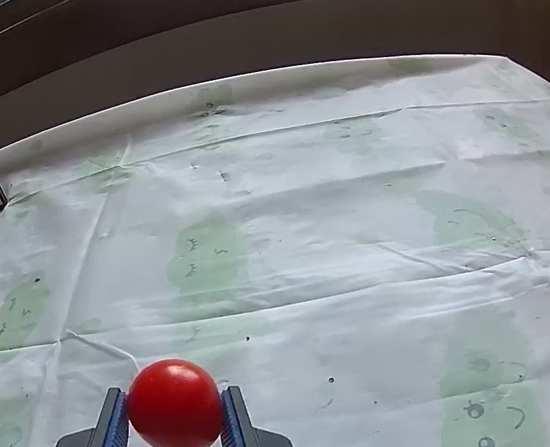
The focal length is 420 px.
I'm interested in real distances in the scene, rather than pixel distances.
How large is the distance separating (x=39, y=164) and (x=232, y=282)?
31.0cm

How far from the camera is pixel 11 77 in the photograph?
623 mm

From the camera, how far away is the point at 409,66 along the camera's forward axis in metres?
0.417

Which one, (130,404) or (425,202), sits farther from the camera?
(425,202)

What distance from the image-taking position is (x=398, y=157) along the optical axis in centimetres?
28.1

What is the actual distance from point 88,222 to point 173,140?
120mm

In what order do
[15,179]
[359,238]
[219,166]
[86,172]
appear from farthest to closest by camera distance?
[15,179] > [86,172] > [219,166] > [359,238]

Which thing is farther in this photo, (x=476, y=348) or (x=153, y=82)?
(x=153, y=82)

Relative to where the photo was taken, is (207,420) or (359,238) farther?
(359,238)

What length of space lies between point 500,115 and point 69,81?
0.646 metres

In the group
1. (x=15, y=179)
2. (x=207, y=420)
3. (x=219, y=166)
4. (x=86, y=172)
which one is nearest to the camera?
(x=207, y=420)

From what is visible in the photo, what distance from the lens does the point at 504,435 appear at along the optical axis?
12.4 cm

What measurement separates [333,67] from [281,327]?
32.0 cm

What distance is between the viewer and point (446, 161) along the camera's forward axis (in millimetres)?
270

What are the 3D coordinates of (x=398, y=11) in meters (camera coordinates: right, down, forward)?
(0.233, -0.370, 0.644)

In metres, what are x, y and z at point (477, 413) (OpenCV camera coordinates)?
(0.081, 0.065, 0.134)

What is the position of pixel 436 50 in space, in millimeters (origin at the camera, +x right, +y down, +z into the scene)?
(307, -317, 678)

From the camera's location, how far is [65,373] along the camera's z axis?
173mm

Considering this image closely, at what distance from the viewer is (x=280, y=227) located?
0.238 metres

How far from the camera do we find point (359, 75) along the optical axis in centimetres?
41.1

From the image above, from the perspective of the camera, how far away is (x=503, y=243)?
0.662 feet

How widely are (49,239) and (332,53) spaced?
56.4 centimetres

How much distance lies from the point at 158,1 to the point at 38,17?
0.686 ft
